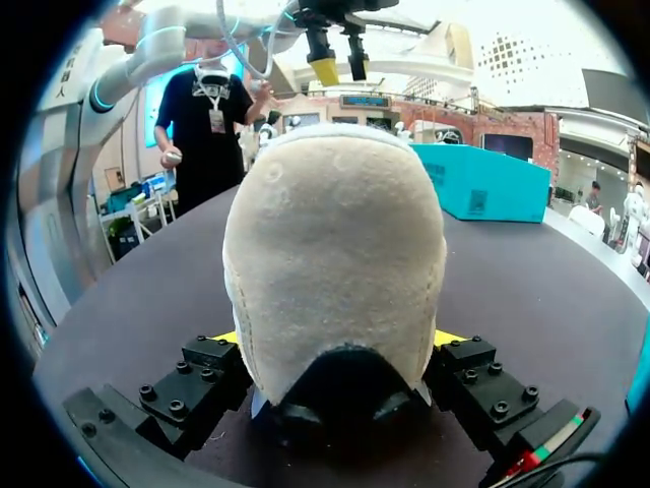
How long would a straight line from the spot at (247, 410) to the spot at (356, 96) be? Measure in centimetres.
roughly 611.8 centimetres

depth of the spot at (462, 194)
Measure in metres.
roughly 0.340 metres

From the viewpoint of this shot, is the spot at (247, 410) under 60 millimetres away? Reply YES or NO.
NO

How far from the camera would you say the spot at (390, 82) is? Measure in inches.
roughly 168.1 inches

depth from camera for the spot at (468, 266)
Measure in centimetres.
roughly 21.3 centimetres

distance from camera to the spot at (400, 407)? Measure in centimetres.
roughly 5.1 centimetres

